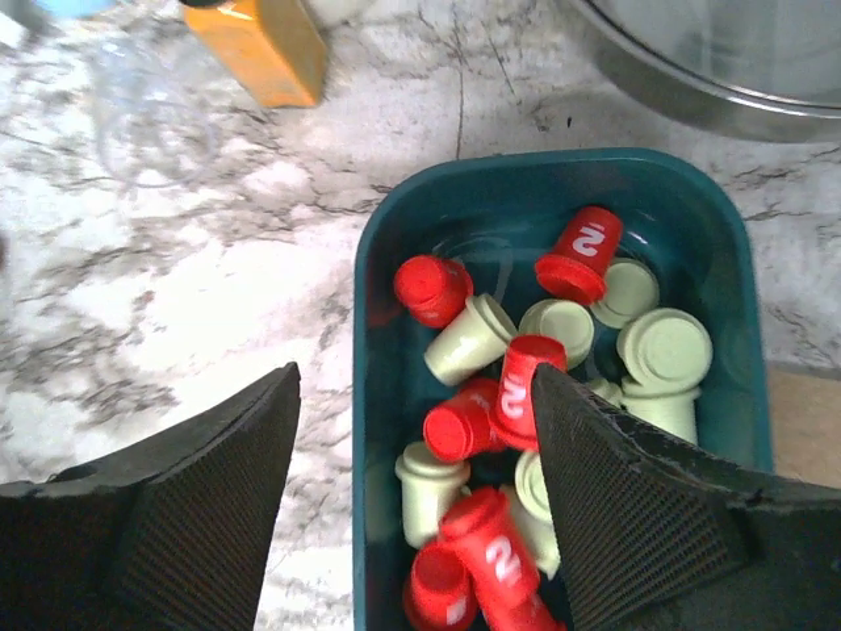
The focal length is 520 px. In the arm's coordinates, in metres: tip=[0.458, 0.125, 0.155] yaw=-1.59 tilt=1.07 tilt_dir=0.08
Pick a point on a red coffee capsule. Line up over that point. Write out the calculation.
Red coffee capsule: pixel (513, 420)
Going straight down, the gripper lands at: (449, 393)
Offset right in the image ~ 0.029 m
Offset up in the image ~ -0.012 m
Image right, in the arm's axes = (cos(yaw), sin(yaw)) = (cos(-1.59), sin(-1.59)) = (-0.019, -1.000)
Image up, in the arm's axes = (-sin(yaw), cos(yaw)) = (1.000, -0.019)
Move = offset right * image right + offset up * image up = 0.029 * (-0.019, -1.000) + (-0.012) * (1.000, -0.019) = (-0.013, -0.029) m
Target = tip + move = (0.458, 0.125) + (-0.013, -0.029) = (0.445, 0.096) m
Distance to move = sqrt((-0.013)**2 + (-0.029)**2) = 0.032 m
Already lined up (within 0.02 m)? 0.032 >= 0.02, so no
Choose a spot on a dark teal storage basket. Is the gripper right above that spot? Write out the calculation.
Dark teal storage basket: pixel (497, 210)
Going straight down, the gripper lands at: (449, 393)
Offset right in the image ~ 0.024 m
Offset up in the image ~ 0.093 m
Image right, in the arm's axes = (cos(yaw), sin(yaw)) = (cos(-1.59), sin(-1.59)) = (-0.019, -1.000)
Image up, in the arm's axes = (-sin(yaw), cos(yaw)) = (1.000, -0.019)
Move = offset right * image right + offset up * image up = 0.024 * (-0.019, -1.000) + 0.093 * (1.000, -0.019) = (0.093, -0.026) m
Target = tip + move = (0.458, 0.125) + (0.093, -0.026) = (0.551, 0.099) m
Distance to move = sqrt(0.093**2 + (-0.026)**2) = 0.097 m
Lined up (within 0.02 m)? 0.097 >= 0.02, so no
